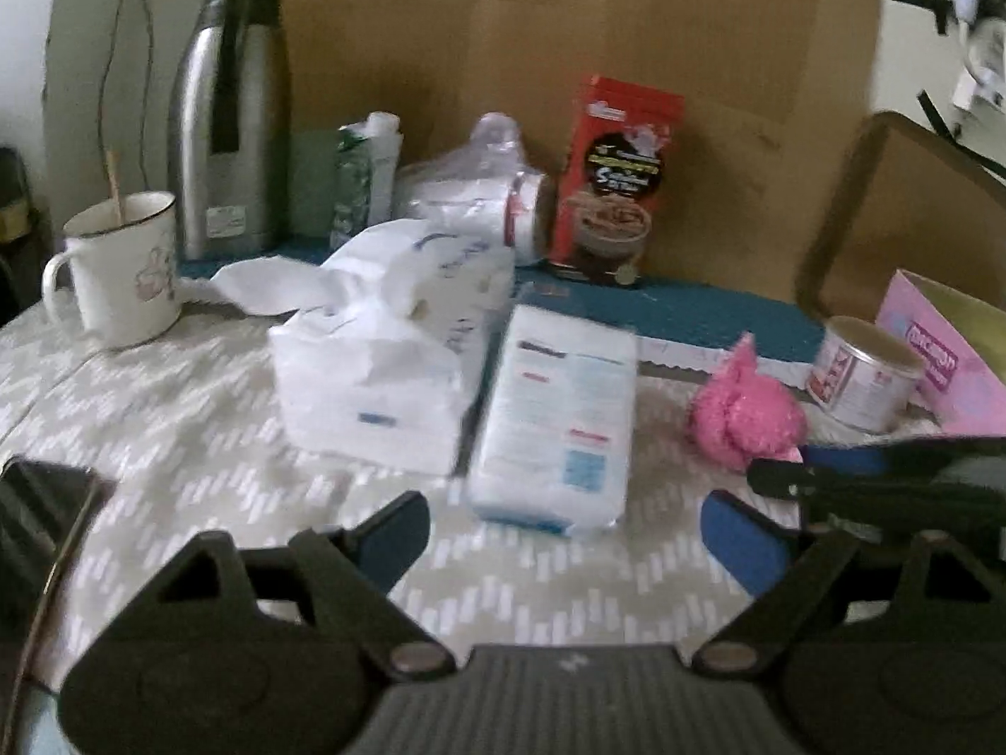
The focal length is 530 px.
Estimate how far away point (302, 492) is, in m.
0.196
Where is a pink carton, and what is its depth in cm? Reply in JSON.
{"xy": [985, 372], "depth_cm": 30.4}
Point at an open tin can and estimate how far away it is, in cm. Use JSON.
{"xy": [868, 379], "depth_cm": 30.7}
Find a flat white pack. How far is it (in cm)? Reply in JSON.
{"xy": [557, 418], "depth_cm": 20.6}
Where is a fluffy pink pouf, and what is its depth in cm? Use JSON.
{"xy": [744, 414], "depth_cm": 24.6}
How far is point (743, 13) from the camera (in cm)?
42.1
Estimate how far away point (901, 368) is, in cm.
30.1
